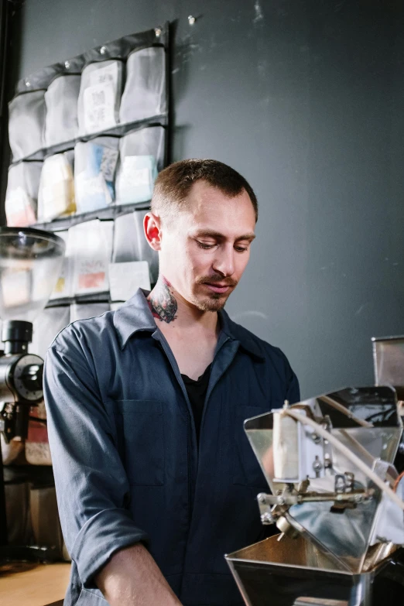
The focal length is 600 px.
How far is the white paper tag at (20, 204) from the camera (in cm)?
278.3
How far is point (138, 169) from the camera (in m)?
2.385
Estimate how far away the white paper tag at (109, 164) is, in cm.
247.9
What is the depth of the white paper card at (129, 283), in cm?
233.6
